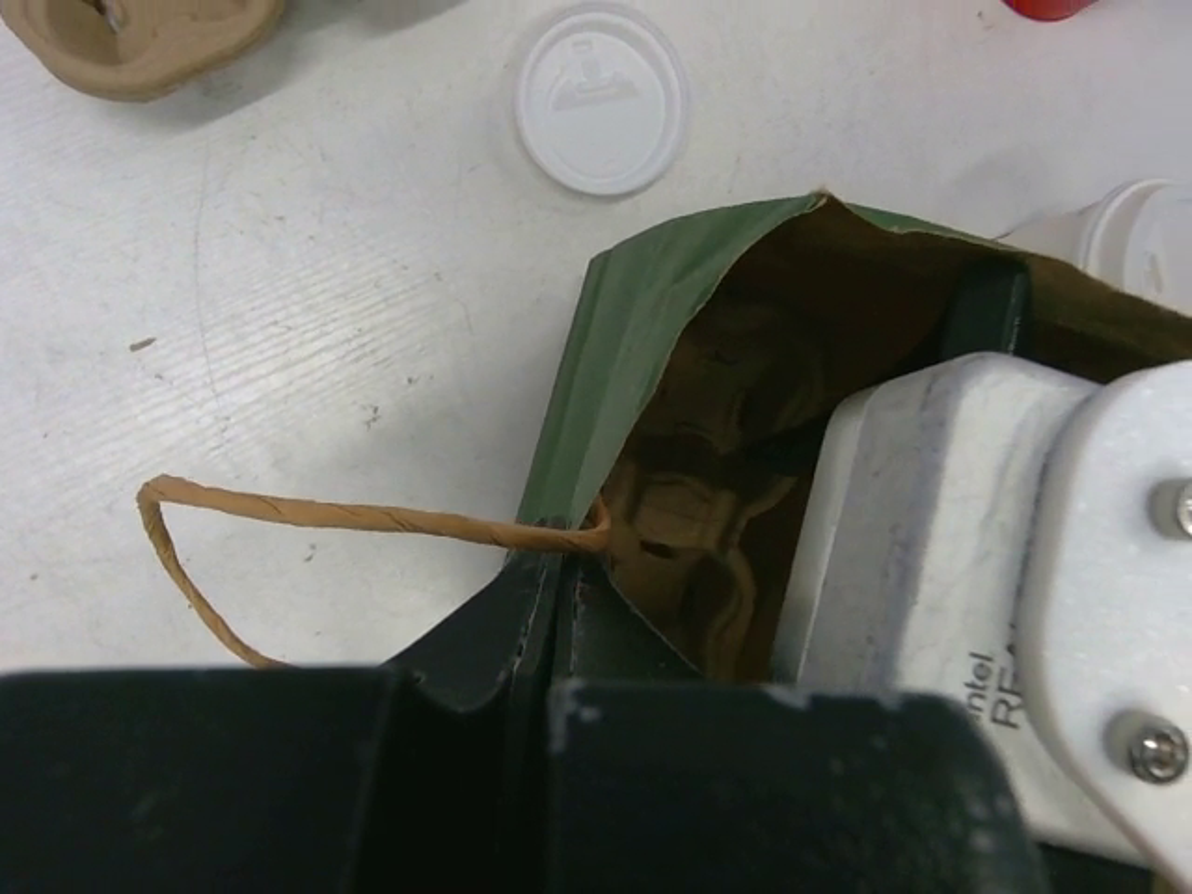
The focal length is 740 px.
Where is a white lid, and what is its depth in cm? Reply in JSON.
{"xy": [602, 84], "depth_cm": 38.7}
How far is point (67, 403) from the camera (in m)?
0.347
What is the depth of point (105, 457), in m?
0.353
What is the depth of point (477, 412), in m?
0.399
